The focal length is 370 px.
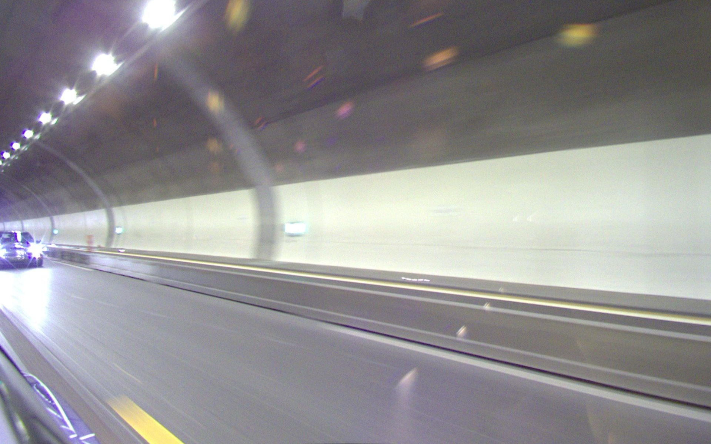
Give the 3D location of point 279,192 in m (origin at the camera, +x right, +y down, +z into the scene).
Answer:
(-2.81, -1.08, 14.80)

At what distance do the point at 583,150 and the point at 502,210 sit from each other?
2.14 m

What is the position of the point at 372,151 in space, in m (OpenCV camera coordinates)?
(0.68, -2.05, 11.26)

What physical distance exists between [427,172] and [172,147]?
518 inches

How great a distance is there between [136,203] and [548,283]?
25.0 metres

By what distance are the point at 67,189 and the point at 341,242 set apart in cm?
3162

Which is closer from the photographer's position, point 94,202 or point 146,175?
point 146,175

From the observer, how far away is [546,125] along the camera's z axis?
8167mm

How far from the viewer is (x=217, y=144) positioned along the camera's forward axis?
51.5 feet

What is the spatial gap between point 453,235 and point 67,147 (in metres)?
25.7

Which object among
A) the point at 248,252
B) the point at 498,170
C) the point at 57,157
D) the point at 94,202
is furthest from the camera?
the point at 94,202

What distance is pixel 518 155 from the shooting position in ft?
28.6

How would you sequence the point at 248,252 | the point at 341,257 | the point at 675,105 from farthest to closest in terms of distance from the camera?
the point at 248,252
the point at 341,257
the point at 675,105

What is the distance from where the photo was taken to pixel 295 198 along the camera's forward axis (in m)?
14.3

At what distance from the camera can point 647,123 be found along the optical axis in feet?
23.3

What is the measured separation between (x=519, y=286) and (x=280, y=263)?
793 centimetres

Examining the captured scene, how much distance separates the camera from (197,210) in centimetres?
1943

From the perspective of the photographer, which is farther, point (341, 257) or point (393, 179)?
point (341, 257)

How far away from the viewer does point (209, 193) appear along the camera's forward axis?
18340mm

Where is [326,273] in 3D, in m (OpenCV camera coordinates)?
(-0.70, 1.52, 10.90)

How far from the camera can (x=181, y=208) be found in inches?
813

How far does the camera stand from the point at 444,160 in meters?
9.98

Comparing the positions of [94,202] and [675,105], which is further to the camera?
[94,202]
